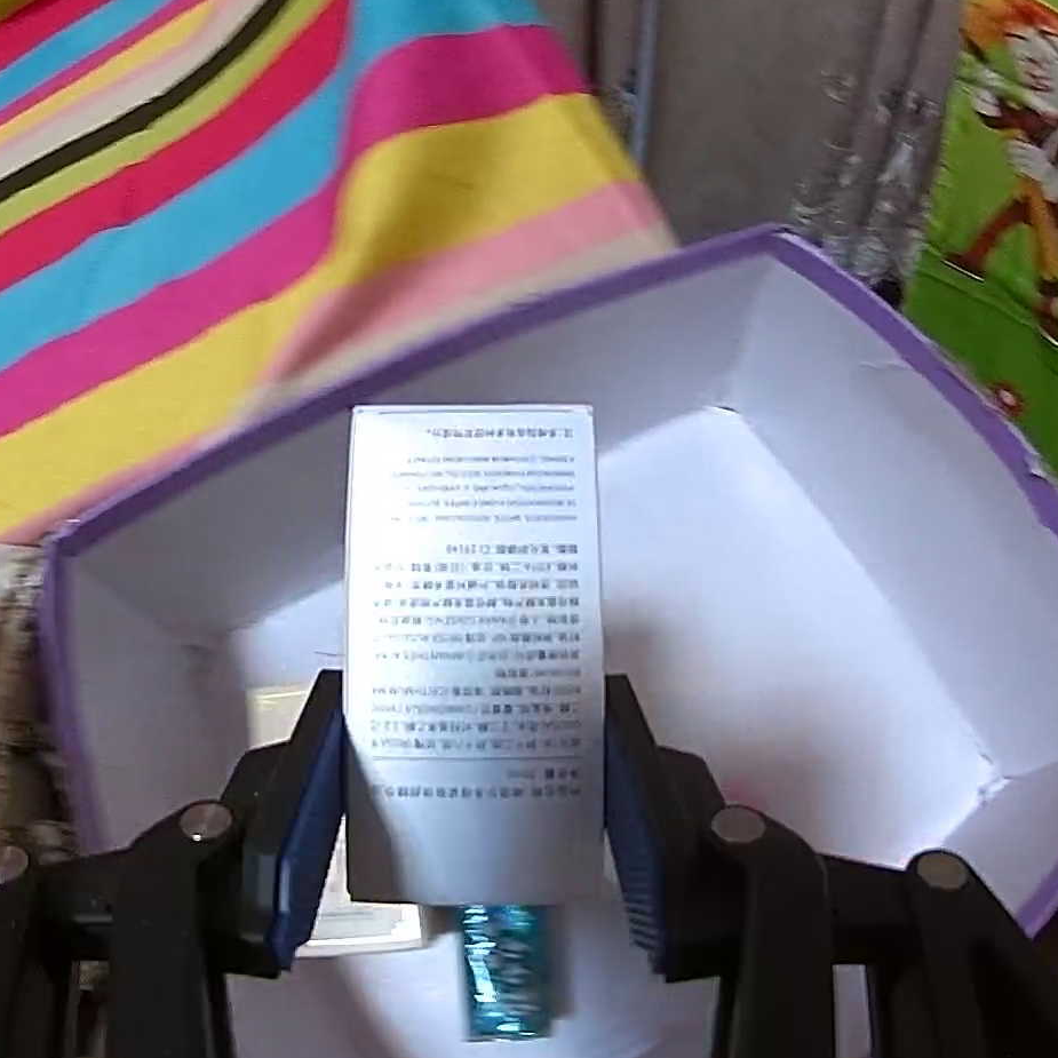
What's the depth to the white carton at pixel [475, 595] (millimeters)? 105
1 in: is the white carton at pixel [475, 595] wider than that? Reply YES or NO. YES.
